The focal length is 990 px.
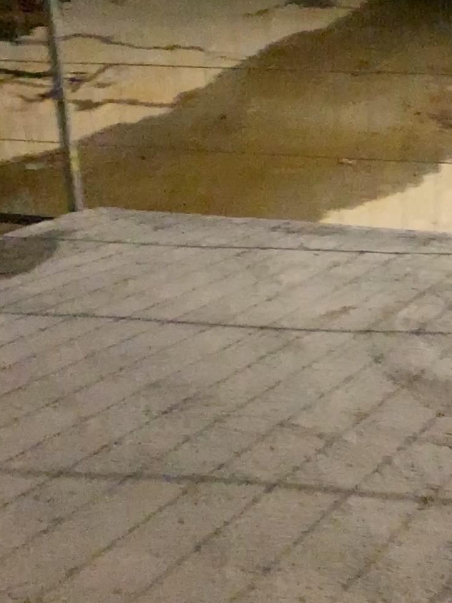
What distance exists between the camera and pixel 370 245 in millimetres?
3002

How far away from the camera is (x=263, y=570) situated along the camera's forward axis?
188cm

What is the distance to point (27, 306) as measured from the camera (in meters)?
2.91

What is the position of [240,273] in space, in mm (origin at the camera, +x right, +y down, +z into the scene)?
(44, -84, 2943)

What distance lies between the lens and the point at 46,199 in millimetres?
3879

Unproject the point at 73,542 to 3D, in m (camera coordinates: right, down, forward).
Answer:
(-0.30, 0.48, 2.02)

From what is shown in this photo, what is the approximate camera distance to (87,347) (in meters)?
2.67

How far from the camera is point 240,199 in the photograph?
396 centimetres

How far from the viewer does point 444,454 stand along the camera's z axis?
2106 mm

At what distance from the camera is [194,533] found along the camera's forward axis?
1997 millimetres

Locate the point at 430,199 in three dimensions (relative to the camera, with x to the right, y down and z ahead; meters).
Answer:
(0.79, -0.40, 3.77)

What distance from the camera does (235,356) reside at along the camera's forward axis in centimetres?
254

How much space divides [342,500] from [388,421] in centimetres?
28

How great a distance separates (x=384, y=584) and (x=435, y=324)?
3.02 ft
